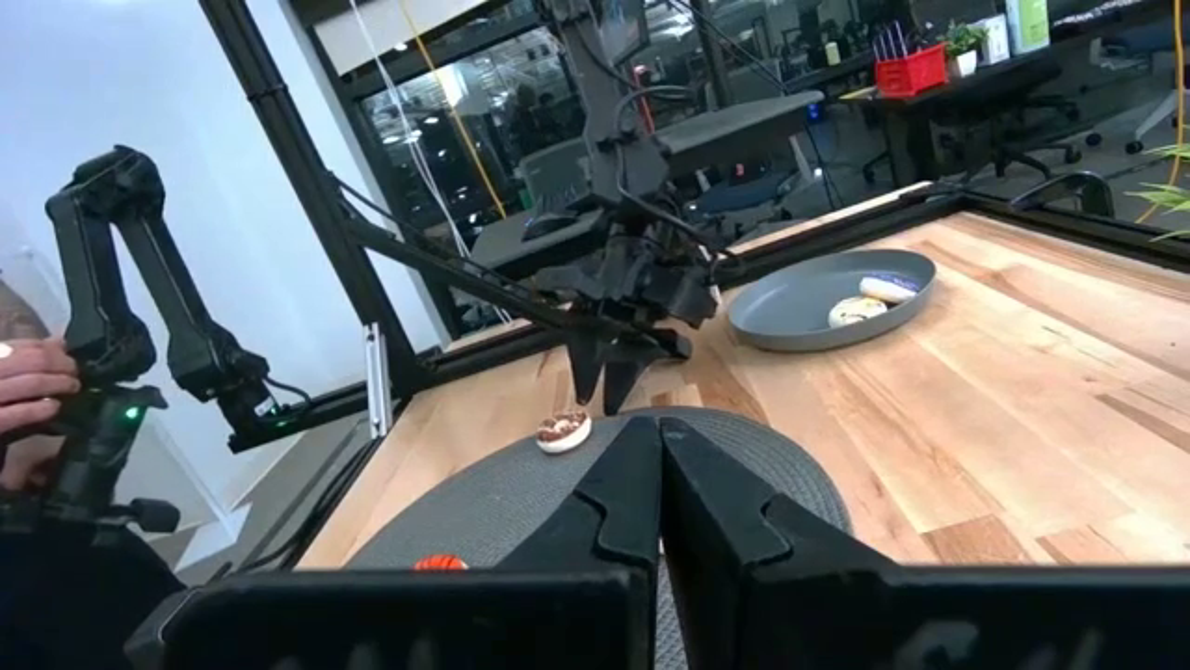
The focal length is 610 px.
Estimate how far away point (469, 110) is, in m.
3.657
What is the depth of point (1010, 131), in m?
3.350
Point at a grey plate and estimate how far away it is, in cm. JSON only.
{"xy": [778, 313], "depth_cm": 60.8}
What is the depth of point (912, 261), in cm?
58.4
